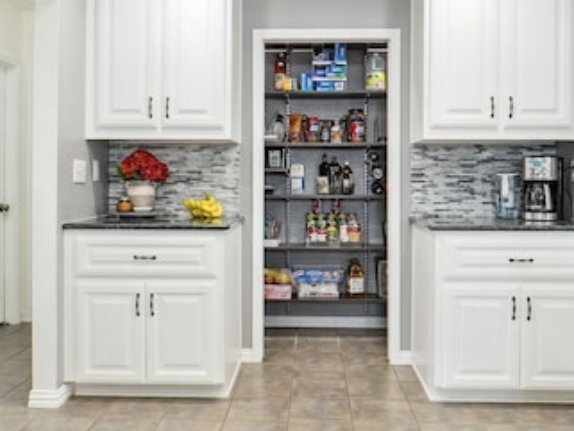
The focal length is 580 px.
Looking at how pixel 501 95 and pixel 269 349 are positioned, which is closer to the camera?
pixel 501 95

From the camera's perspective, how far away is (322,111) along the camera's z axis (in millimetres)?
4235

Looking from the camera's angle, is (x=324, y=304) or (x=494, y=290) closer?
(x=494, y=290)

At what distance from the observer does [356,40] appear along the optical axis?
373 cm

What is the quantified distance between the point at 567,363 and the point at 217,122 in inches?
88.3

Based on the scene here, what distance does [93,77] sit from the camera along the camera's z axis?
330cm

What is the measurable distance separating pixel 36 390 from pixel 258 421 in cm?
116

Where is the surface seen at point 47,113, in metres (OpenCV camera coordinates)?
(-1.24, -0.53, 2.97)

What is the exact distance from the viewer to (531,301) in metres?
3.07

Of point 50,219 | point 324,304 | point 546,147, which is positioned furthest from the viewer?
point 324,304

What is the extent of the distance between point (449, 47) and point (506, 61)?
328 millimetres

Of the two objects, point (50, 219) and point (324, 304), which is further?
point (324, 304)

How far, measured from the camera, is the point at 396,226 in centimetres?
377

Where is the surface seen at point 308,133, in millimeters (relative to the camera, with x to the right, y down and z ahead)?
(153, -597, 4156)

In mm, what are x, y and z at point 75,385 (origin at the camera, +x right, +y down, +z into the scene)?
(-1124, 893, 3197)

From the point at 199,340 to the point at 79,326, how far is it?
627mm

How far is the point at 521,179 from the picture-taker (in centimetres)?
355

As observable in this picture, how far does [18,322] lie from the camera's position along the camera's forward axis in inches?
181

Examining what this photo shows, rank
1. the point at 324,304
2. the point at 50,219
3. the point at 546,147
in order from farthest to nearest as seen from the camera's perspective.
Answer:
the point at 324,304
the point at 546,147
the point at 50,219

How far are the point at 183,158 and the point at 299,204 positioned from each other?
100 cm

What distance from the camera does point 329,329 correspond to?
14.2ft

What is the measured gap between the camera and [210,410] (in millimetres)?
3036

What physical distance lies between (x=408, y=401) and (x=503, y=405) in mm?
493
